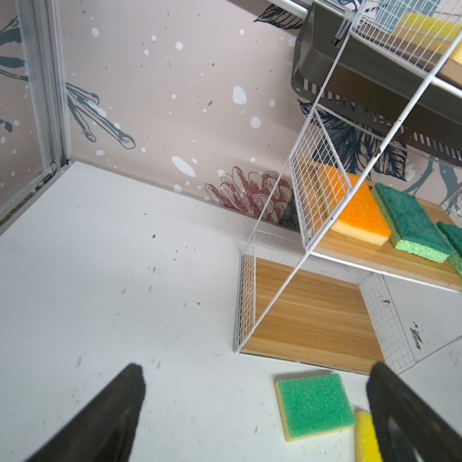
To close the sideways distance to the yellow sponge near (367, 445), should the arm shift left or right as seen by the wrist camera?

right

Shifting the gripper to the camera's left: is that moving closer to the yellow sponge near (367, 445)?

no

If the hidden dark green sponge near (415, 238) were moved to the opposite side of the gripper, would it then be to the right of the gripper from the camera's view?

no

